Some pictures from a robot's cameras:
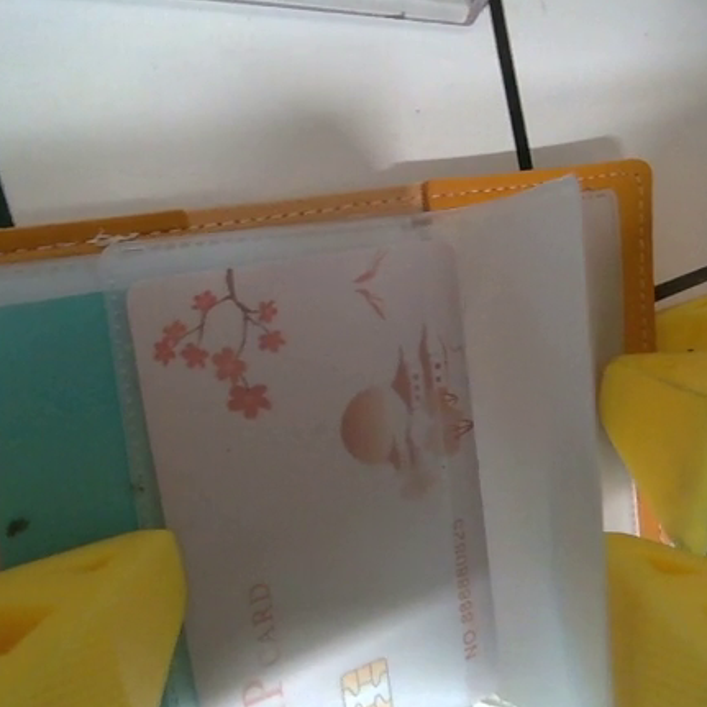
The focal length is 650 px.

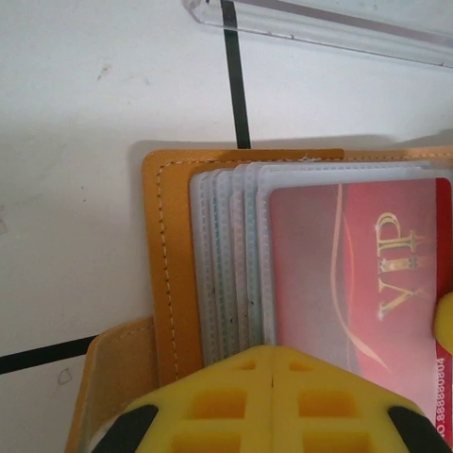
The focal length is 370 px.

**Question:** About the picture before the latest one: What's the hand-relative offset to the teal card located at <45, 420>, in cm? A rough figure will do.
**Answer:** 4 left / 2 up / 0 back

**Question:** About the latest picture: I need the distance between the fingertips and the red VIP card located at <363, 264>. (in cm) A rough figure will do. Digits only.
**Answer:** 4

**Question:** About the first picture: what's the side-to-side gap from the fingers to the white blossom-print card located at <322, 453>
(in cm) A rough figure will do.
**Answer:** 1 left

